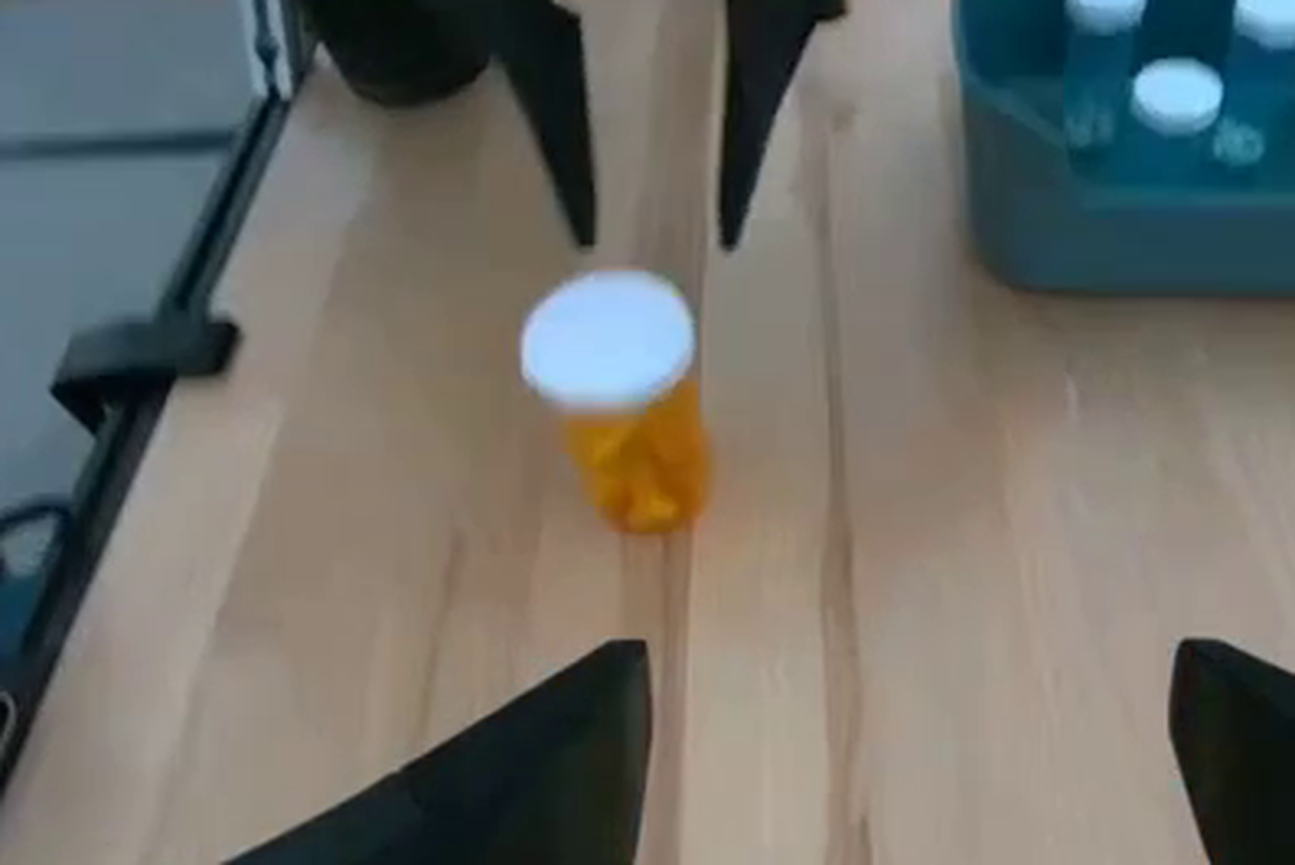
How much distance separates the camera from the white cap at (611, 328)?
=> 27.5 cm
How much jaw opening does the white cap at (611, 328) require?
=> 4.4 cm
